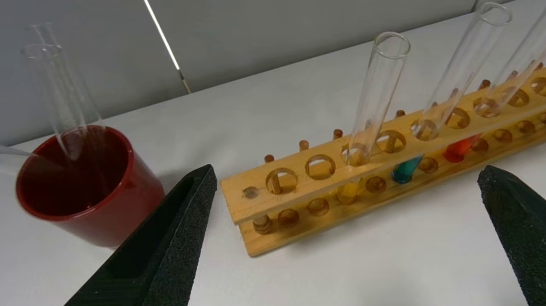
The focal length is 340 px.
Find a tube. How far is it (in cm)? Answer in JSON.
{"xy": [392, 46], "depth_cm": 17.3}
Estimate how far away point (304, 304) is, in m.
0.287
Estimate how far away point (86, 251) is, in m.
0.310
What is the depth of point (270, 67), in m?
0.424
